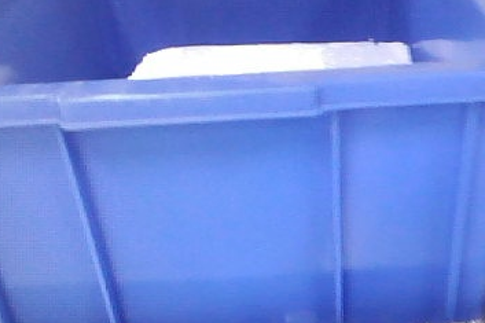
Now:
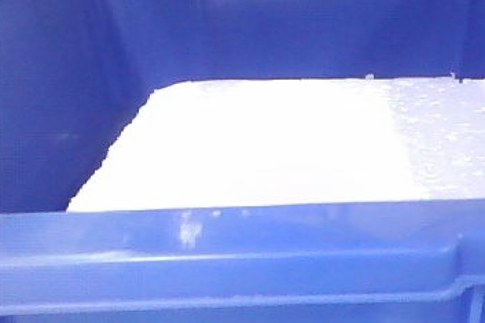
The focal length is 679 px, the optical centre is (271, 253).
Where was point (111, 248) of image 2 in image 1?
[145, 91]
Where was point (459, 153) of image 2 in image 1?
hidden
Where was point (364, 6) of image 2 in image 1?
out of view
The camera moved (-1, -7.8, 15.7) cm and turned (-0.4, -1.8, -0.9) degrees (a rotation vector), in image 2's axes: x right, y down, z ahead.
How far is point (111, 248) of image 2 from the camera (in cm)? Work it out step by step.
Same point in image 1: (145, 91)
Lens distortion: small
Corrected for the turn = (145, 91) rotated by (0.4, 1.8, 0.9) degrees = (169, 85)
Shift in y = 85 - 248 = -163 px
Pixels from centre = 85 - 253 = -168 px
Depth = (focal length · move down - pixels from centre · move ahead) / shift = (679 · (-7.8) - (-168) · 15.7) / (-163) = (-5296.2 - (-2637.6)) / (-163) = -2658.6 / (-163) = 16.3 cm
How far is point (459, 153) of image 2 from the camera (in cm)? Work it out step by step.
Same point in image 1: hidden, so can't triangulate
Depth ≈ 38.5 cm
